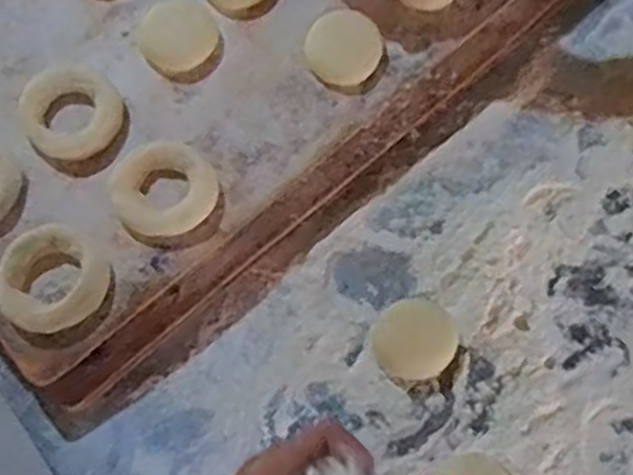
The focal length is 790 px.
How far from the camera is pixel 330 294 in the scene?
0.594 metres

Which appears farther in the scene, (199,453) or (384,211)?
(384,211)

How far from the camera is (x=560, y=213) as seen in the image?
2.003 ft

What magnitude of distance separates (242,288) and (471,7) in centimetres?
28.2

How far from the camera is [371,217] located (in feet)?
2.004

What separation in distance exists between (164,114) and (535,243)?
0.967 feet

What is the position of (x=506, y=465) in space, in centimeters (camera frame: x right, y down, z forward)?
(13.0, 15.6, 54.5)

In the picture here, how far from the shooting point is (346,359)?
577 millimetres

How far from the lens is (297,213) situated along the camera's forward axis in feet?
1.934

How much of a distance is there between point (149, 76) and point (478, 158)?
10.46 inches

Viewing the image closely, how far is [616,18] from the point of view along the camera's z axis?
0.664 m

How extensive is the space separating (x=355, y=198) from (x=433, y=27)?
0.145 m

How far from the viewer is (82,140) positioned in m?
0.581

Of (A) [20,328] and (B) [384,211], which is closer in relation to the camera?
(A) [20,328]

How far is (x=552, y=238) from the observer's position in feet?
1.976

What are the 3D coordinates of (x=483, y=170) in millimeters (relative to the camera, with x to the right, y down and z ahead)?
(131, -53, 625)

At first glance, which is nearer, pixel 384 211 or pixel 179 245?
pixel 179 245

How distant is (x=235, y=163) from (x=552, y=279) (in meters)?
0.250

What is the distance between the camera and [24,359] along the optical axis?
0.528 metres

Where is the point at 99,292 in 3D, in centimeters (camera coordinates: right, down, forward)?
(-15.1, 3.8, 54.2)

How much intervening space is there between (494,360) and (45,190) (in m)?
0.349
